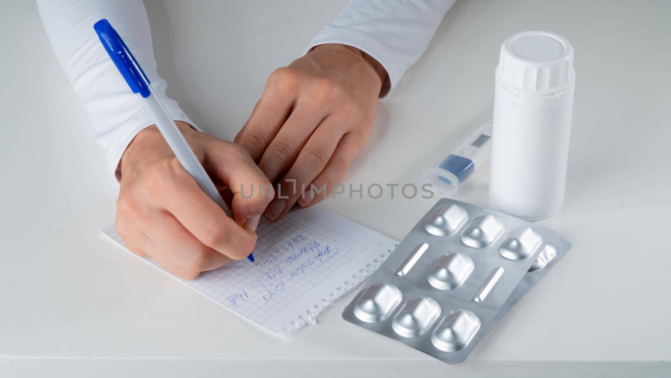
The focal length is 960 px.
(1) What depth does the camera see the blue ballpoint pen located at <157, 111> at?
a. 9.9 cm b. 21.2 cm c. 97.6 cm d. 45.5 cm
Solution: d.
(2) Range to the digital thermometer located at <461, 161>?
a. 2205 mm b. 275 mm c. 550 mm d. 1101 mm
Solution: c.
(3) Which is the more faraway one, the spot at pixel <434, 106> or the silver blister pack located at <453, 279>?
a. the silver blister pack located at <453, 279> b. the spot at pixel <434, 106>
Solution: b.
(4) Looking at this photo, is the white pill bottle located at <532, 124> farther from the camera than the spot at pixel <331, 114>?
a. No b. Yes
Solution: a.
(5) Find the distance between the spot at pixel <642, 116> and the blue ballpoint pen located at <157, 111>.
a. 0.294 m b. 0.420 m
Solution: a.
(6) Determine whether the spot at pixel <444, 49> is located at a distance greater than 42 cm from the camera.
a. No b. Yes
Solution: b.
